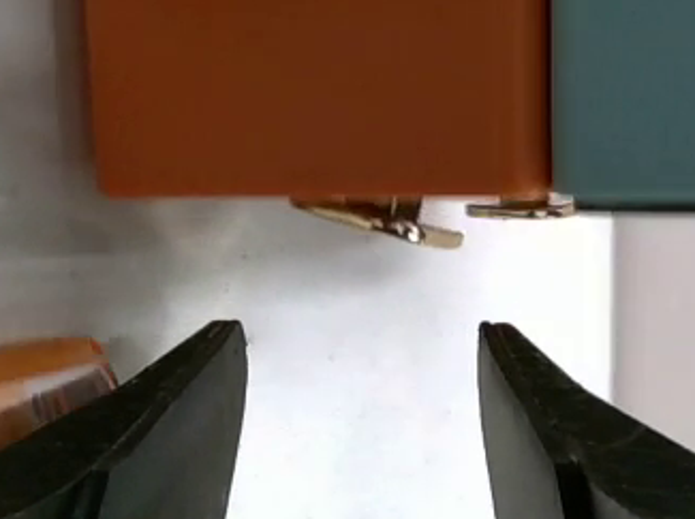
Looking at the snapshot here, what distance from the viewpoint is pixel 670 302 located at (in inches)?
21.83

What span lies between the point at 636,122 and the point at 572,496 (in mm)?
42

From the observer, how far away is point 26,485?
0.260 feet

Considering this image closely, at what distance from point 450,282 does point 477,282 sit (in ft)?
0.095

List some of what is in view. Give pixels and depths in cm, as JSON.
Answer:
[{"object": "small brass handle", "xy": [383, 221], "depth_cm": 13.6}]

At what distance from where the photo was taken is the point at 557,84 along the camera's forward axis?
0.310 ft

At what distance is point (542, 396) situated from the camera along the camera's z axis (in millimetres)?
103

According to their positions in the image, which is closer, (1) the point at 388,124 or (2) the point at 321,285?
(1) the point at 388,124

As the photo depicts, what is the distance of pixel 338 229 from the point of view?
0.711 ft

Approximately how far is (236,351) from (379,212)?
0.035 meters

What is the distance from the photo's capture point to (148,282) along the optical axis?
0.503 ft

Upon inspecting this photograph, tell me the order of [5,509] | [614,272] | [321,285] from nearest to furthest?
[5,509]
[321,285]
[614,272]

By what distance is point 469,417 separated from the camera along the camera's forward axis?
310 mm

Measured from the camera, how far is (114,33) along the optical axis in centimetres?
12.4

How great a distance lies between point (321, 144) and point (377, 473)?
0.153 metres

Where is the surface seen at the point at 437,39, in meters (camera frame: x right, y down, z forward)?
(0.011, -0.026, 0.100)

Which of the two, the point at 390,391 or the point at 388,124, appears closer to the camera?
the point at 388,124

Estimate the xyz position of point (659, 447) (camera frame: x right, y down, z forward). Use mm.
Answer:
(33, 20, 86)
